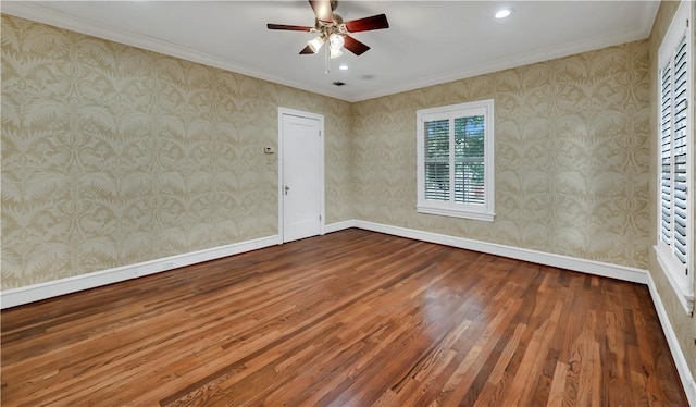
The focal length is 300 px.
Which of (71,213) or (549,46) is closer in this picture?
(71,213)

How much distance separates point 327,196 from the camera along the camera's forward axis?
5734 millimetres

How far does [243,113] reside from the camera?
4352mm

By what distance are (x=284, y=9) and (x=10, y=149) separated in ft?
9.05

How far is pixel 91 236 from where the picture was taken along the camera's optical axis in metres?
3.13

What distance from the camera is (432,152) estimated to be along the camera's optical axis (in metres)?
4.95

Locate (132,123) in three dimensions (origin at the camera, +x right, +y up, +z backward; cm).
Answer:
(-242, 90, -335)

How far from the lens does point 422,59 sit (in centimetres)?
398

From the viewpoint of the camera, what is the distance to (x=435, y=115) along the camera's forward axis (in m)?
4.84

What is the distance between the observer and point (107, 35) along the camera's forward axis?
313 centimetres

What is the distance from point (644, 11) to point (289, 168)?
452 centimetres

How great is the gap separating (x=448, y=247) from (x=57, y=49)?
523 centimetres

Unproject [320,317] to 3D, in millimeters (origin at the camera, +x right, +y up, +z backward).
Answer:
(-234, -958, -2520)

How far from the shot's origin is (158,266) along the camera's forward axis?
3.61 m

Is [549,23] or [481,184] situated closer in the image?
[549,23]

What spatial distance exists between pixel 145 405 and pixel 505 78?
4917 millimetres

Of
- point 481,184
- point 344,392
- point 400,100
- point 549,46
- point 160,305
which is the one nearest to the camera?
point 344,392

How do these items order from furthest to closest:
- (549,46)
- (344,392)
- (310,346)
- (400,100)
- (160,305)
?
(400,100), (549,46), (160,305), (310,346), (344,392)

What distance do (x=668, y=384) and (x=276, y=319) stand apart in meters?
2.54

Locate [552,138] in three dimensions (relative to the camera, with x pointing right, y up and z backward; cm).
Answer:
(254, 80, -371)

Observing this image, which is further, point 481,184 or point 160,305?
point 481,184

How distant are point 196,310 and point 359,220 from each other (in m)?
3.93

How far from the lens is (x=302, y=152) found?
5238 millimetres
